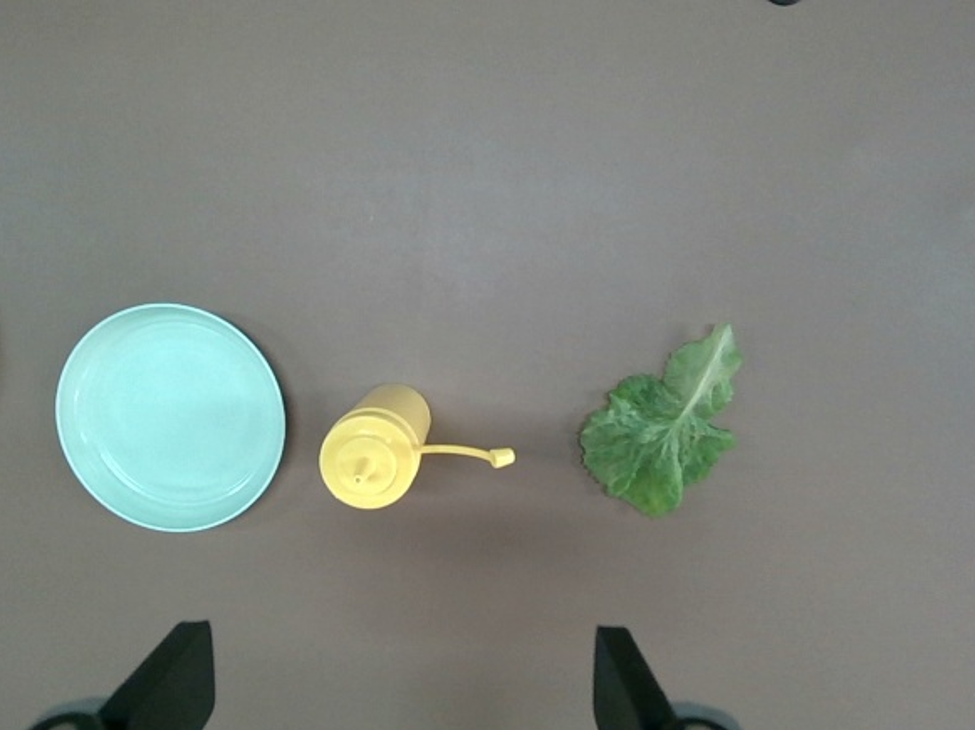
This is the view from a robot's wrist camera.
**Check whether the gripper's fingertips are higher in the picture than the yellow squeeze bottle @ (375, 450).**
No.

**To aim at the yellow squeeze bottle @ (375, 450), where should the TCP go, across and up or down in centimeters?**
Left by 3.5 cm; up by 0.5 cm.

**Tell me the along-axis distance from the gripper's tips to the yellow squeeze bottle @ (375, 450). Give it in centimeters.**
About 23.9 cm.

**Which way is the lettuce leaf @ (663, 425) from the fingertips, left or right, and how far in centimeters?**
Right by 19.3 cm.

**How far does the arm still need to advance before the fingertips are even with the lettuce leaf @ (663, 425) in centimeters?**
About 38.8 cm.

